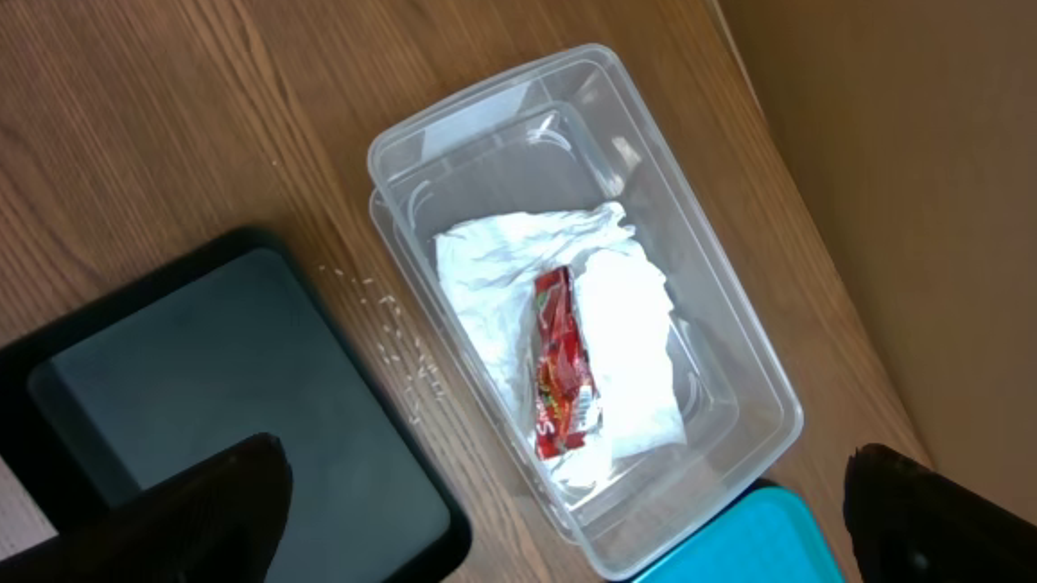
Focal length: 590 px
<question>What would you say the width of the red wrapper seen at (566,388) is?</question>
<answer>3.8 cm.</answer>
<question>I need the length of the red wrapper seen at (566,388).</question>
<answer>12.9 cm.</answer>
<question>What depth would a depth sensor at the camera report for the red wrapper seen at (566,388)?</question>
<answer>41.3 cm.</answer>
